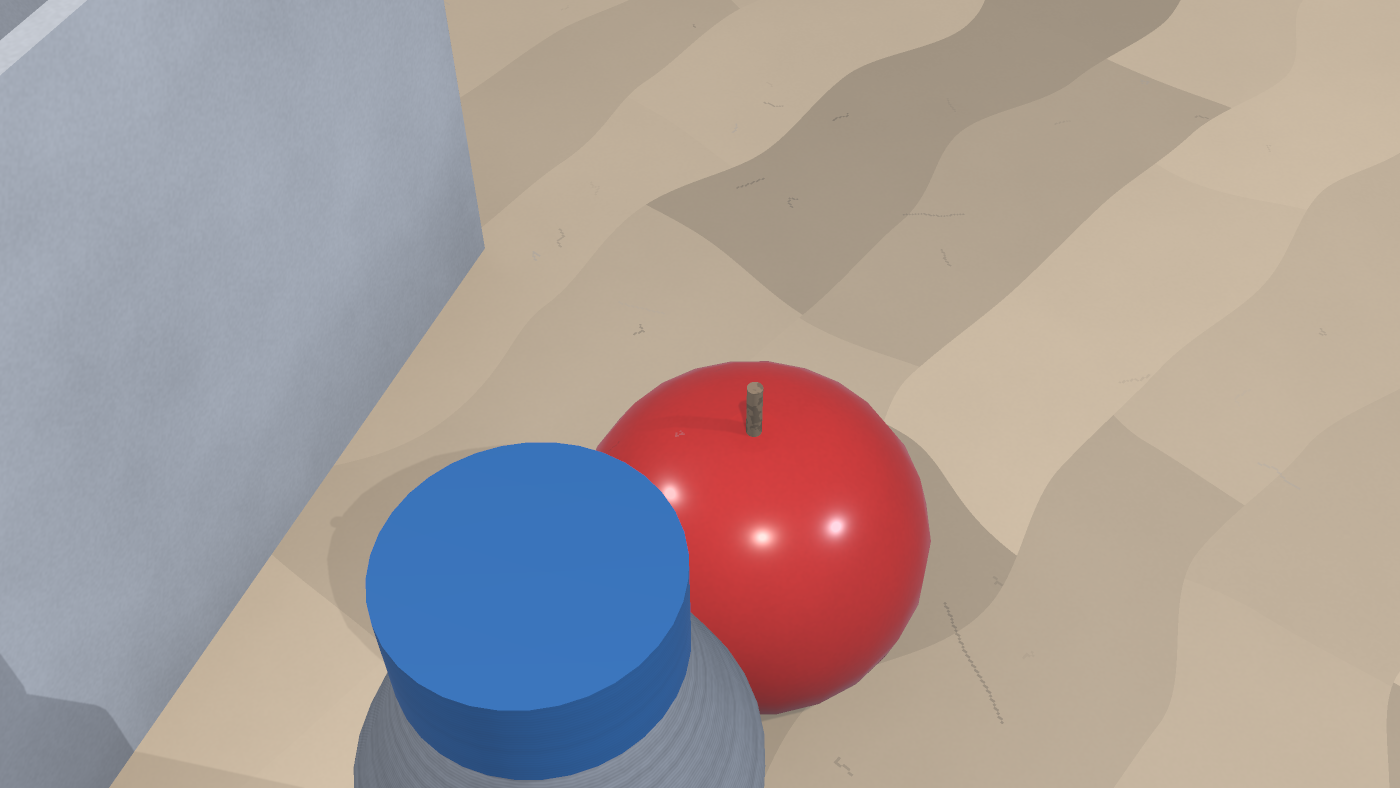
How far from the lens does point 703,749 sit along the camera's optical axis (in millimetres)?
146

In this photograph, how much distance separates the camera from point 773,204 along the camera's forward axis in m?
0.344

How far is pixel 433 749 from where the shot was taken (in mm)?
138

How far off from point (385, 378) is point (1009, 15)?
0.204 m

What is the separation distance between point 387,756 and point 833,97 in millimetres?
261

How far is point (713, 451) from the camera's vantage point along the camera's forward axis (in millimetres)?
222

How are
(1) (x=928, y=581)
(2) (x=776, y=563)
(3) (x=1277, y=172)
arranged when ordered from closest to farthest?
1. (2) (x=776, y=563)
2. (1) (x=928, y=581)
3. (3) (x=1277, y=172)

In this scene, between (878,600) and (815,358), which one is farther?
(815,358)

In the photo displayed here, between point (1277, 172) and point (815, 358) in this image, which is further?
point (1277, 172)

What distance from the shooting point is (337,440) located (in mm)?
291

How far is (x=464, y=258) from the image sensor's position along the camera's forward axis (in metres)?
0.326

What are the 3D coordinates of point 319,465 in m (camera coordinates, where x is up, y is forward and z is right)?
(-0.014, 0.287, -0.076)

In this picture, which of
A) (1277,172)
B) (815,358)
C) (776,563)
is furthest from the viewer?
(1277,172)

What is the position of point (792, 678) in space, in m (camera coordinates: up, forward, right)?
(-0.044, 0.224, 0.014)

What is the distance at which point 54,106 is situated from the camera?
0.627ft

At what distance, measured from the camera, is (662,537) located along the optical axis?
0.135 meters

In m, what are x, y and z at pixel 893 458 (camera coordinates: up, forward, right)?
(-0.010, 0.232, 0.031)

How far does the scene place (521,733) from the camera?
12.6 cm

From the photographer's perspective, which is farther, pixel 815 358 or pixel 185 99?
pixel 815 358

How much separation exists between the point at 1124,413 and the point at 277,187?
17.5 centimetres

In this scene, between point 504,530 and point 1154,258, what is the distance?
0.769 ft

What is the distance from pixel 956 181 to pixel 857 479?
14.7 cm

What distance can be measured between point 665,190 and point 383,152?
88 millimetres
